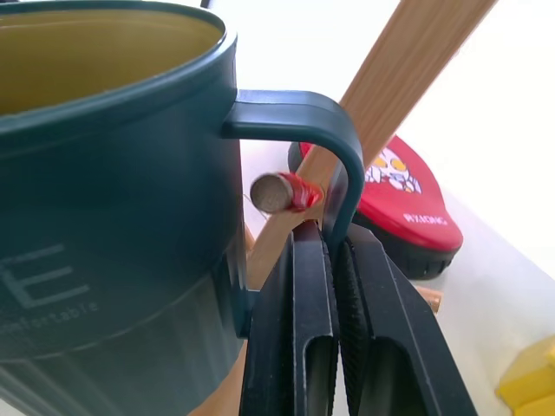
1. Can you see whether point (425, 50) or point (83, 341) is farther from the camera?
Point (425, 50)
2. Which is farther out, the red-tipped peg at (282, 193) or point (260, 135)?
The red-tipped peg at (282, 193)
3. What depth would a depth sensor at the camera report for point (384, 65)?
11.8 cm
4. Give the depth of point (133, 352) relative to the camera.
8.1 cm
5. From the camera, how far is point (297, 115)?
7.0 cm
6. How far is the red-tipped peg at (282, 193) located from point (133, 352)?
5.6 cm
7. How far do you reckon point (260, 135) is from point (83, 341)?
5.7 cm
8. How far from the camera would you say point (338, 148) is?
6.9 cm
